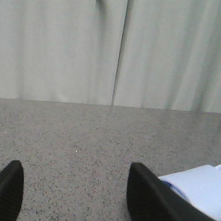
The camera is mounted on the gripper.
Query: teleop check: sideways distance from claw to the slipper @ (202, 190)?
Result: The lateral move that lines the hand up with the slipper @ (202, 190) is 143 millimeters to the right.
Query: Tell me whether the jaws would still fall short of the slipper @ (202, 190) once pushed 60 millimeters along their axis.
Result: Yes.
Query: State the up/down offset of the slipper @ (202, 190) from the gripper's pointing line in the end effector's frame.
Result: The up/down offset of the slipper @ (202, 190) from the tool axis, in the end effector's frame, is 113 millimeters down.
